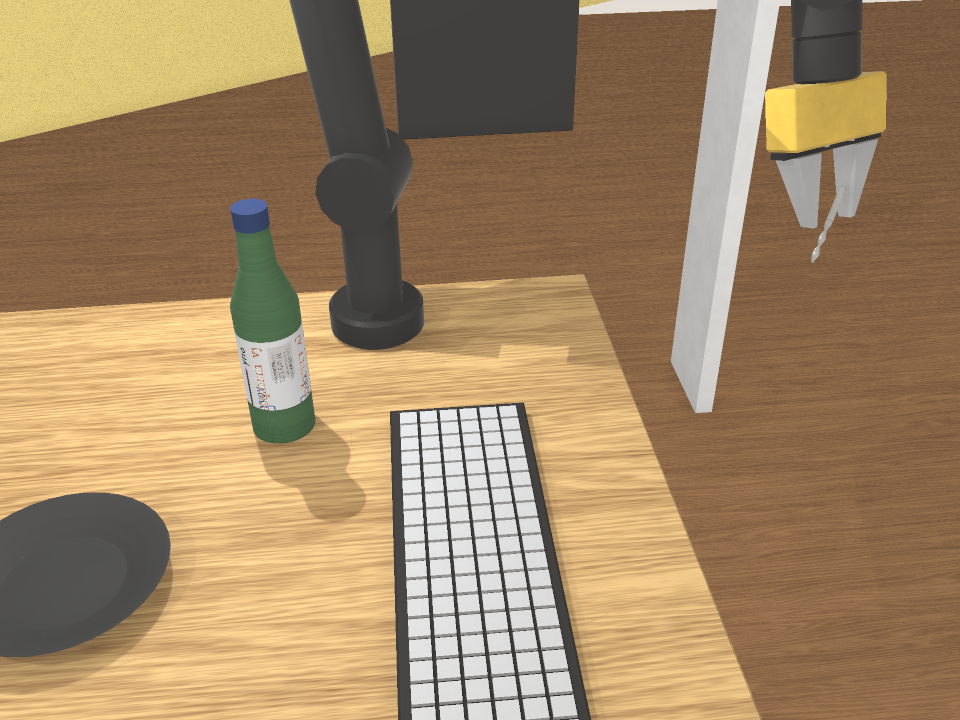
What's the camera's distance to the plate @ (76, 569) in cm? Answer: The plate @ (76, 569) sits about 77.5 centimeters away.
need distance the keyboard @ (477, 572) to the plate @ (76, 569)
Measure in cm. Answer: Just about 32.3 centimeters.
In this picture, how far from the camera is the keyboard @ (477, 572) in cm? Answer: About 75.5 centimeters.
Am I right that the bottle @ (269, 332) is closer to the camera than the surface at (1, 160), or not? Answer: Yes
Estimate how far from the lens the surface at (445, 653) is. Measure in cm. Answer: Depth: 69.0 centimeters.
